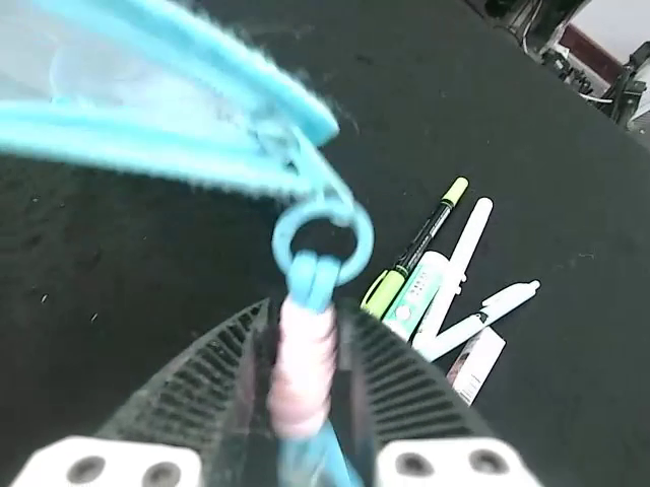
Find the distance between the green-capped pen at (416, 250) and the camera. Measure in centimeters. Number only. 30.3
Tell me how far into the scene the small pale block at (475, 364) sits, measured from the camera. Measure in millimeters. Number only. 279
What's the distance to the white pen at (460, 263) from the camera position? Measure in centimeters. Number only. 30.8
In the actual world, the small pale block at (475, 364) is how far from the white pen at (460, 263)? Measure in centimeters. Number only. 6.7
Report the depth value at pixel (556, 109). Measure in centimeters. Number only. 38.1
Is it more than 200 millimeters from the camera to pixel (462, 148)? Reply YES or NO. YES
